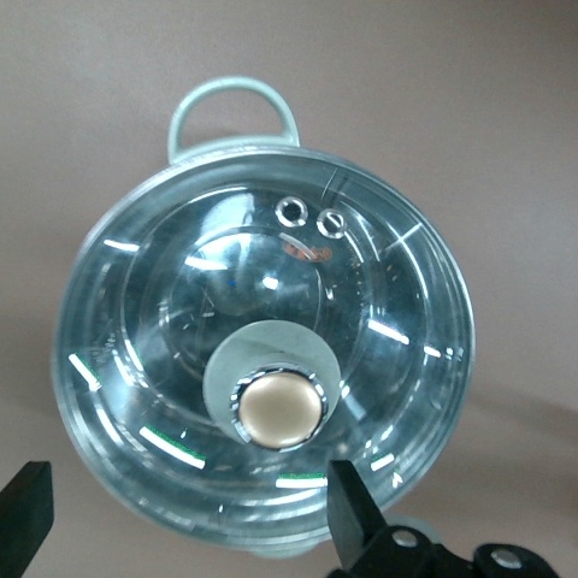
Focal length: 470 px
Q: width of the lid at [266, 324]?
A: Around 25 cm.
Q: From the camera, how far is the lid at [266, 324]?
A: Around 24 cm.
